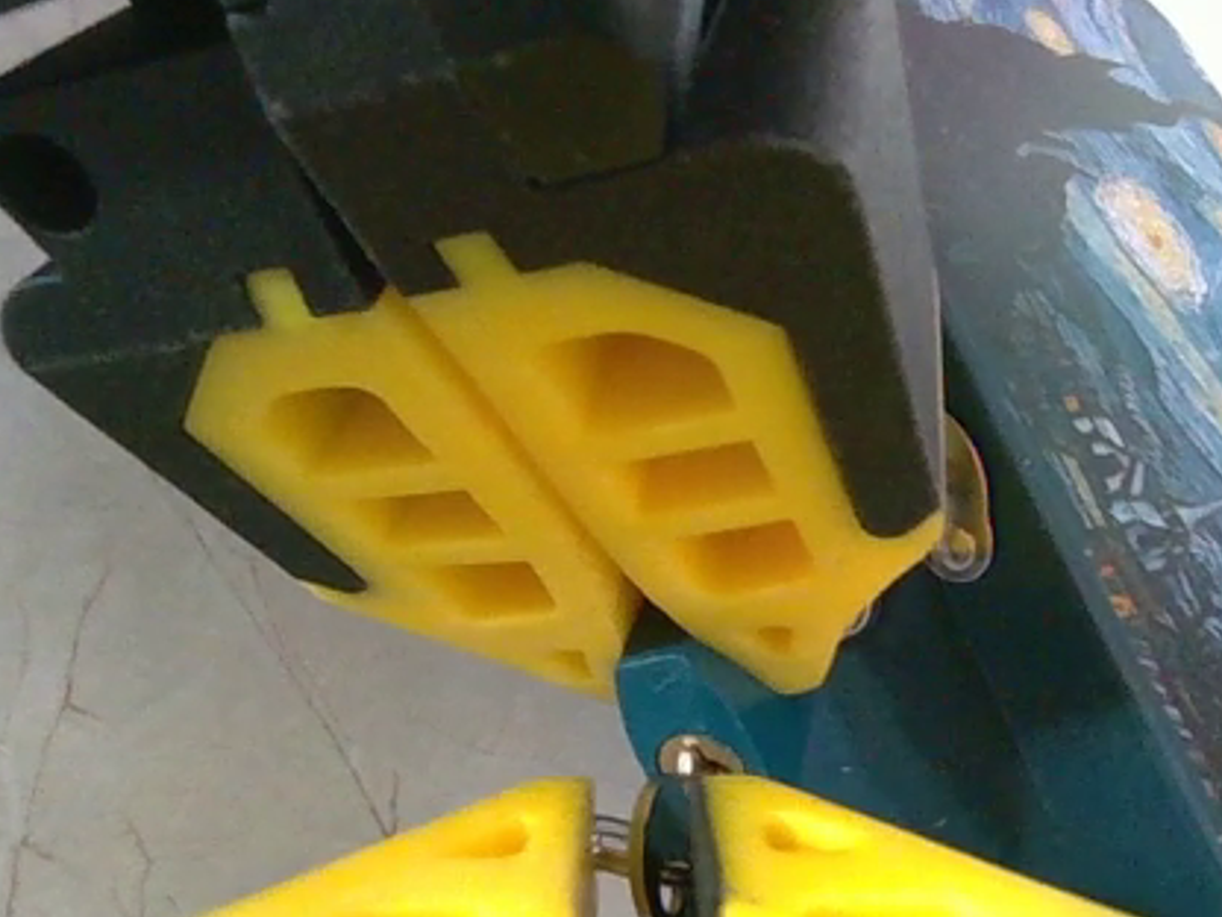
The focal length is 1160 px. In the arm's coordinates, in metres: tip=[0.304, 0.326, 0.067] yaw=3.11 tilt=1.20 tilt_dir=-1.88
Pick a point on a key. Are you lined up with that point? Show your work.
Key: pixel (653, 847)
Where the gripper would land if lowered straight down: (634, 845)
Offset right in the image ≈ 0.002 m
Offset up in the image ≈ 0.000 m
Image right, in the arm's axes = (cos(yaw), sin(yaw)) = (cos(3.11), sin(3.11)) = (-1.000, 0.032)
Image up, in the arm's axes = (-sin(yaw), cos(yaw)) = (-0.032, -1.000)
Move = offset right × image right + offset up × image up = 0.002 × (-1.000, 0.032) + 0.000 × (-0.032, -1.000) = (-0.002, 0.000) m
New position = tip + move = (0.304, 0.326) + (-0.002, 0.000) = (0.302, 0.326) m
Distance to move = √((-0.002)² + 0.000²) = 0.002 m
Lined up (within 0.02 m)? 0.002 < 0.02, so yes
